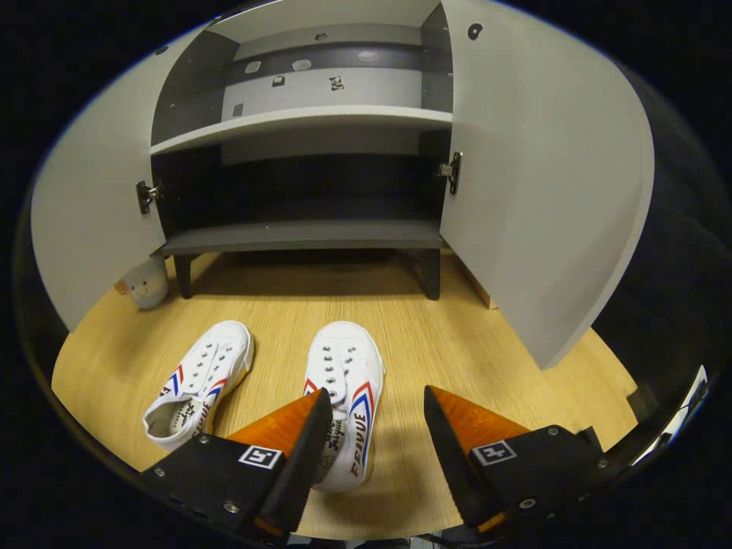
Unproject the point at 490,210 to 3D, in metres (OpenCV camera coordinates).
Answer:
(0.119, -0.071, 0.205)

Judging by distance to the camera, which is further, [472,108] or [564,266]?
[472,108]

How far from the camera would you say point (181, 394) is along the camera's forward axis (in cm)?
16.7

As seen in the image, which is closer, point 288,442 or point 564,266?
point 288,442

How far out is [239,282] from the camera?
0.427m

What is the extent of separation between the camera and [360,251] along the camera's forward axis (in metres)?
0.548

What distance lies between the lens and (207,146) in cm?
36.9

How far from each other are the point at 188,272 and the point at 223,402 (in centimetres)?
27.5

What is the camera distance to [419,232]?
33.8cm

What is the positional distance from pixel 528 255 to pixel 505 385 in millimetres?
194

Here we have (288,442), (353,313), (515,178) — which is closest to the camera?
(288,442)

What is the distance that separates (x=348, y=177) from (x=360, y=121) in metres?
0.247

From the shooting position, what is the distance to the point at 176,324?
0.309 m

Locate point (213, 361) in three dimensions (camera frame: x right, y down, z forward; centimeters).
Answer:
(-17.3, 11.0, 21.9)

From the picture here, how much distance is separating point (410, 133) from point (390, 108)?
12.35 inches

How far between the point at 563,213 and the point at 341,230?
0.909 feet

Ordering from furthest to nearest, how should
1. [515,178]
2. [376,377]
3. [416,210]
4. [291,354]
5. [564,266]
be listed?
[416,210]
[291,354]
[376,377]
[515,178]
[564,266]

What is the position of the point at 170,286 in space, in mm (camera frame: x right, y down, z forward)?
(-425, 25, 402)

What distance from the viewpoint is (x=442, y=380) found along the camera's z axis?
0.820 feet

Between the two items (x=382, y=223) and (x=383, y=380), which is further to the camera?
(x=382, y=223)

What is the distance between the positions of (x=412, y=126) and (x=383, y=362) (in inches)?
15.87

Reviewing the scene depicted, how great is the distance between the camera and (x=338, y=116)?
242 millimetres

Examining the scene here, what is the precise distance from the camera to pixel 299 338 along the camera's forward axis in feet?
1.014
